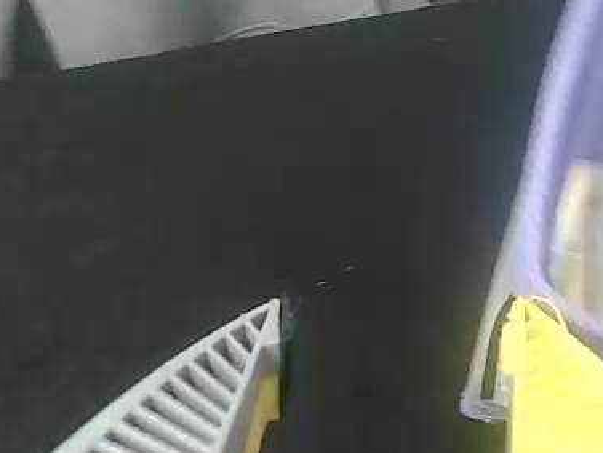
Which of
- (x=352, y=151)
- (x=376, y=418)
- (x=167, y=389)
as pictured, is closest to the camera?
(x=167, y=389)

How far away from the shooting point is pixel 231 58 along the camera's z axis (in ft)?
1.743

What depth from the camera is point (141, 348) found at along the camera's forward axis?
1.242 ft

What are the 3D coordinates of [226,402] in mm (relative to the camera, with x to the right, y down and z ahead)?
(-10, 24, 103)

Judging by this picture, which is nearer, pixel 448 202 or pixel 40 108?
pixel 448 202

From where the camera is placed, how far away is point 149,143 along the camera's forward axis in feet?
1.586

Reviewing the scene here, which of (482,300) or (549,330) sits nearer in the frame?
(549,330)

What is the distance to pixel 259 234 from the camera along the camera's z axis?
41.3cm

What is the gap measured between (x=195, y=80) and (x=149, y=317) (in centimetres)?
19.9

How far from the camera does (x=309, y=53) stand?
1.706ft

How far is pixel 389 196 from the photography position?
16.31 inches

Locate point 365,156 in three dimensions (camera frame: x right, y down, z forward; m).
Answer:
(0.039, -0.043, 0.439)

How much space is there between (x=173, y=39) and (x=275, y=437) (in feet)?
1.397

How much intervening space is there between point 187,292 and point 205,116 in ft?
0.479

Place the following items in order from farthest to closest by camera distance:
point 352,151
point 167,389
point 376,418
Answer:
point 352,151, point 376,418, point 167,389

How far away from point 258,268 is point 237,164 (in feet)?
0.281

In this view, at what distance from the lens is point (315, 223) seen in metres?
0.411

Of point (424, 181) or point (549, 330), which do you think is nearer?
point (549, 330)

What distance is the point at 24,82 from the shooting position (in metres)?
0.555

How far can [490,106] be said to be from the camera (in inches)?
17.71

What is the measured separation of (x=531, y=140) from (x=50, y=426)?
300 millimetres

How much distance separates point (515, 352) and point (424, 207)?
0.963 feet

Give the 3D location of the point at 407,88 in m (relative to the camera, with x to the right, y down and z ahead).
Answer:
(0.070, -0.091, 0.475)
